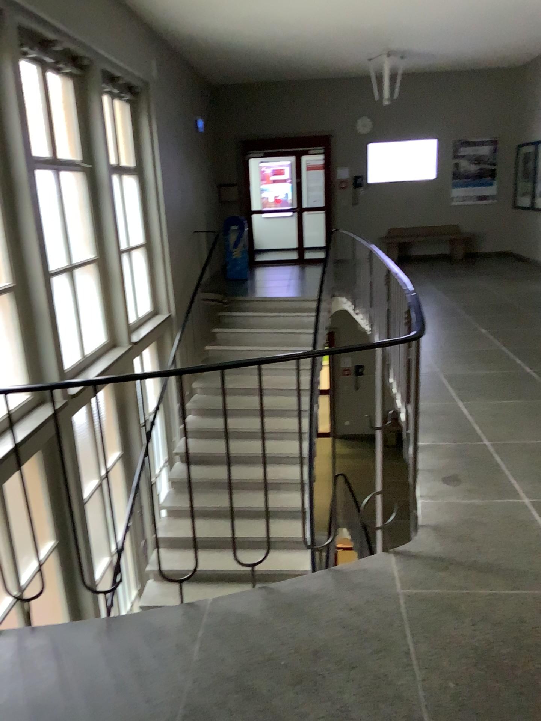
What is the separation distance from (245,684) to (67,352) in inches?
134

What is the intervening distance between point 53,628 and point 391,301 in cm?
301

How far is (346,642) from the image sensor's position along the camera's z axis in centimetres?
201

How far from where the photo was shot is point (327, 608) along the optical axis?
7.15 ft

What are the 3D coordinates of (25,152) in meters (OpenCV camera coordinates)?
(-1.69, -1.39, 4.12)

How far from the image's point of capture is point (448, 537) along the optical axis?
102 inches

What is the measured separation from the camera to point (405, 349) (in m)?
3.45

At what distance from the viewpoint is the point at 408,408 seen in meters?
3.42

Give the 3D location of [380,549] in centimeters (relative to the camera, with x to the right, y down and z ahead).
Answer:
(47, 83, 251)

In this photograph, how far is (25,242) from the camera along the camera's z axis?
4246 mm

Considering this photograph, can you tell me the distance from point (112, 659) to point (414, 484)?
1692 mm

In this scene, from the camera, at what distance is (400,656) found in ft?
6.38

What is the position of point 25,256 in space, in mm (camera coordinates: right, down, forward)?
(-1743, -688, 4262)

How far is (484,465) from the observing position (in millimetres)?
3246

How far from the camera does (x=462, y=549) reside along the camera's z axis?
2494 millimetres

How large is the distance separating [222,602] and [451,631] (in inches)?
32.2
